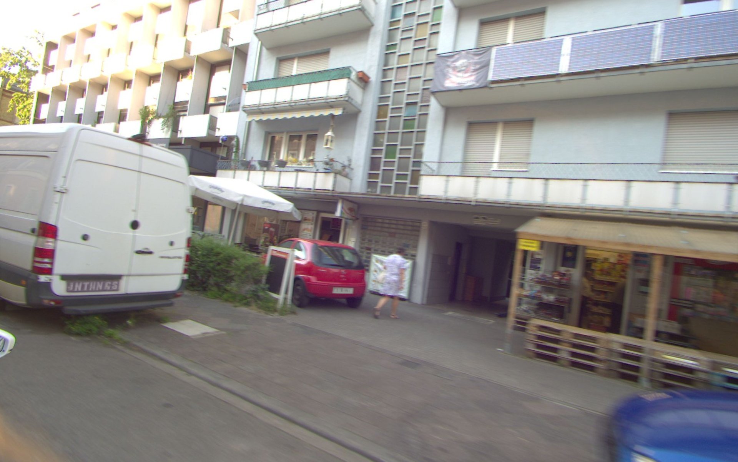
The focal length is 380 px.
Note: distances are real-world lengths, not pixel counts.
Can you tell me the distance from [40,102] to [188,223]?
165 ft

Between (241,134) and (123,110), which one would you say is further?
(123,110)

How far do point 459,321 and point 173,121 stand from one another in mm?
25216

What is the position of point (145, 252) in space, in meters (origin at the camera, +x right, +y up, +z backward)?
(-3.12, -0.15, -5.24)

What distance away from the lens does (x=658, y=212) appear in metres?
7.30

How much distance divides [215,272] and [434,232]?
20.5 feet

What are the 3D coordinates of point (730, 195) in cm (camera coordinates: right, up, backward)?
(702, 86, -740)

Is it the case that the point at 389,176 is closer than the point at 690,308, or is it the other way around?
the point at 690,308

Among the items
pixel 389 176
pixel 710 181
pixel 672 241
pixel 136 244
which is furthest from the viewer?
pixel 389 176

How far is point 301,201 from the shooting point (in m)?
13.5

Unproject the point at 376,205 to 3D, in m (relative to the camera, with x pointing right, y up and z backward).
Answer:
(0.17, 1.08, -11.89)

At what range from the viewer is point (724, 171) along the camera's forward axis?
7.76 m

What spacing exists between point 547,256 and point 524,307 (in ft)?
4.62

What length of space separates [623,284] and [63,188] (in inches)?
459

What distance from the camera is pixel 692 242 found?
603cm

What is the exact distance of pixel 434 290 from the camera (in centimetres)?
1176

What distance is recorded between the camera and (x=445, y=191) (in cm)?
970

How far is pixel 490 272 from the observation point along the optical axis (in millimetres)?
15326

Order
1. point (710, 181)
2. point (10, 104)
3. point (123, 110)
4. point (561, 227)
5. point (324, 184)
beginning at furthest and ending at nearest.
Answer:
1. point (10, 104)
2. point (123, 110)
3. point (324, 184)
4. point (710, 181)
5. point (561, 227)

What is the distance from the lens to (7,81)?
143 feet

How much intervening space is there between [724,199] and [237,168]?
45.7 feet

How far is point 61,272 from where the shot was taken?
4.51m
